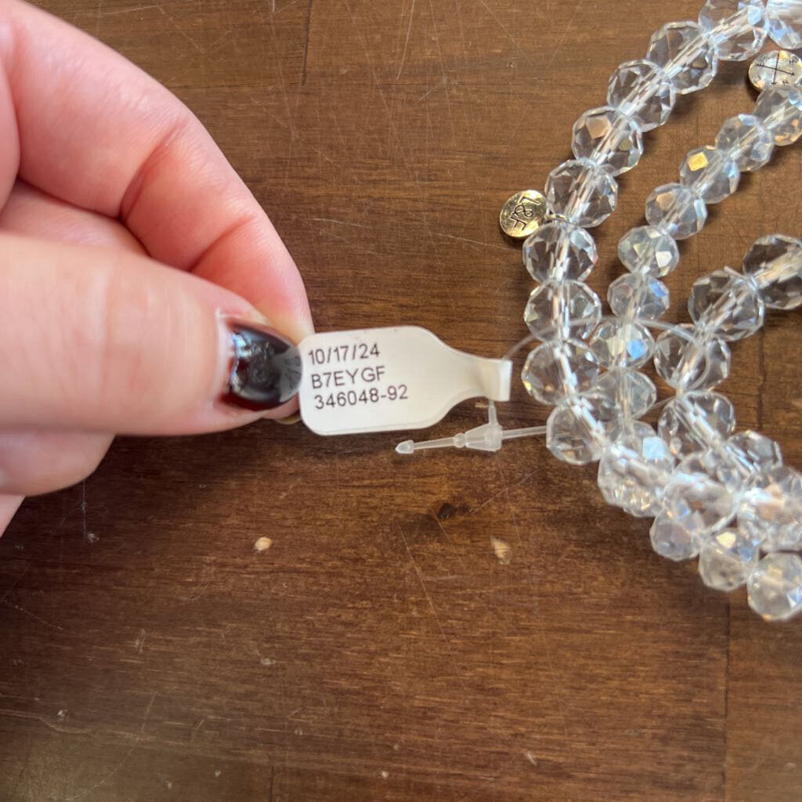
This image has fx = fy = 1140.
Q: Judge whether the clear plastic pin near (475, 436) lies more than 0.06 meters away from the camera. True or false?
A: true
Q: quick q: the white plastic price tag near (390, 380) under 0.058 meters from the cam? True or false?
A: false
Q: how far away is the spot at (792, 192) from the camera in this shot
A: approximately 0.132 meters
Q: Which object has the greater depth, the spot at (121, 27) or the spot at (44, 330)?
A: the spot at (121, 27)
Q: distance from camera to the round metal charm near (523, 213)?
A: approximately 0.132 meters
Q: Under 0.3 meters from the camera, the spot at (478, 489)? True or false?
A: true
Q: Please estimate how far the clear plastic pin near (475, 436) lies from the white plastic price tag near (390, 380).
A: approximately 0.011 meters
